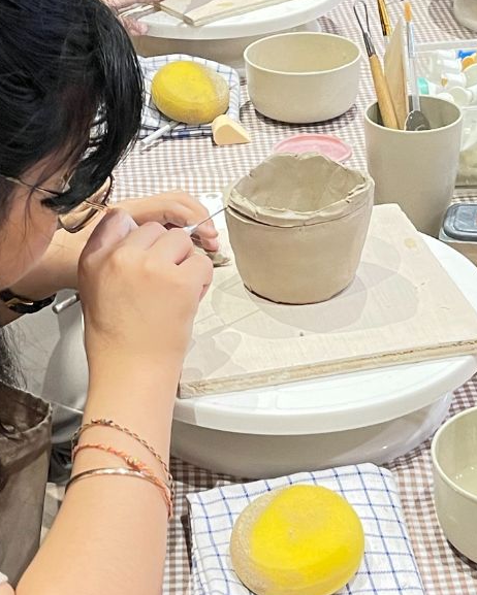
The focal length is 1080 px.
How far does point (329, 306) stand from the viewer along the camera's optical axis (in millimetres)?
916

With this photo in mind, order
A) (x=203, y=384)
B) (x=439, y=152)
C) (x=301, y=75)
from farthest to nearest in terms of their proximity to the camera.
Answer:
(x=301, y=75) > (x=439, y=152) > (x=203, y=384)

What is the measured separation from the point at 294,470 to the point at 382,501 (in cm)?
8

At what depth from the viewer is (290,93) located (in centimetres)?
134

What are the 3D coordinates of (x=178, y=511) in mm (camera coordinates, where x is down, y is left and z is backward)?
(161, 46, -825)

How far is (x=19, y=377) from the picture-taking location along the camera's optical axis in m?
0.92

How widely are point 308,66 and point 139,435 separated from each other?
30.9 inches

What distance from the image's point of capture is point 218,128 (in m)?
1.34

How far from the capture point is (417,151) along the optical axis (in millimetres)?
1073

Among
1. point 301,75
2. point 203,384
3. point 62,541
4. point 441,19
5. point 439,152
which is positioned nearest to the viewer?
point 62,541

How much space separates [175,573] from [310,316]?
0.25m

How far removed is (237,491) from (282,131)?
66cm

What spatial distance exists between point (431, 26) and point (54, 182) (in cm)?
100

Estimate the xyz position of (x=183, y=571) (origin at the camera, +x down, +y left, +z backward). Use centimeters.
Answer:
(19, 4, -77)

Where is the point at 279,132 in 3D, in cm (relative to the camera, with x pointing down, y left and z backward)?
(-21, -5, -137)

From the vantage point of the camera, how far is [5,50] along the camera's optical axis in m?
0.66

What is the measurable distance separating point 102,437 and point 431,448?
25cm

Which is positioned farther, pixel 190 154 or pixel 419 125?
pixel 190 154

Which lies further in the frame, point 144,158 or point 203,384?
point 144,158

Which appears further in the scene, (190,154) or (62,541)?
(190,154)

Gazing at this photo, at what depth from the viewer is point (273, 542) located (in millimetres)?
723

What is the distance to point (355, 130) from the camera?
1351mm

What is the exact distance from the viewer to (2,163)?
684 millimetres
